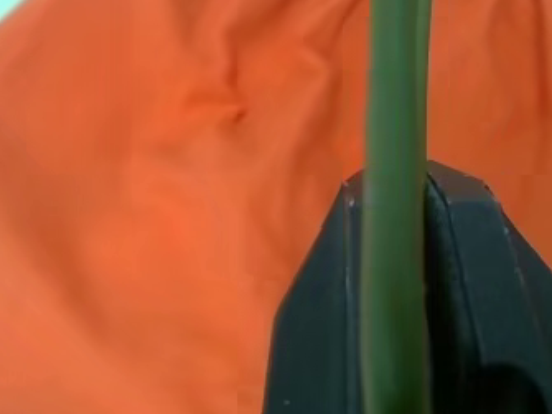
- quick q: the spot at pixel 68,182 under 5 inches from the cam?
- no
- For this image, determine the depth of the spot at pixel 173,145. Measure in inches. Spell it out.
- eleven inches
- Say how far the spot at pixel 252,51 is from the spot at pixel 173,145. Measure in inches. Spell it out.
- two inches
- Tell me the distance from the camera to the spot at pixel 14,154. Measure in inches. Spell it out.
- twelve inches
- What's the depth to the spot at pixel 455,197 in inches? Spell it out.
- three inches
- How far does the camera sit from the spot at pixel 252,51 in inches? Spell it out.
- eleven inches
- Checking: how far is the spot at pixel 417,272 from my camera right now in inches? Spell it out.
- three inches
